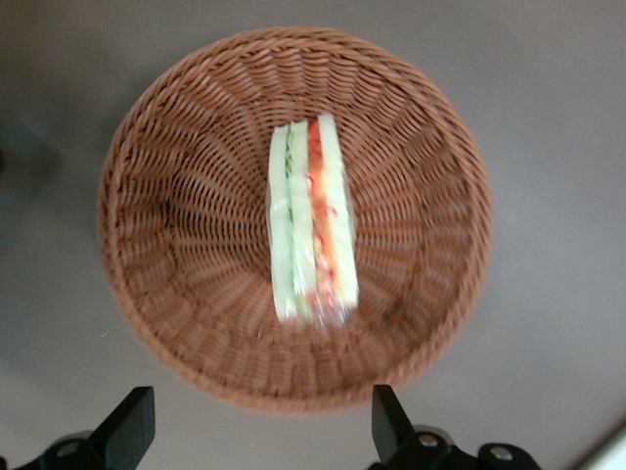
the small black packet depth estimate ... can't see any small black packet
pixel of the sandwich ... (x=310, y=225)
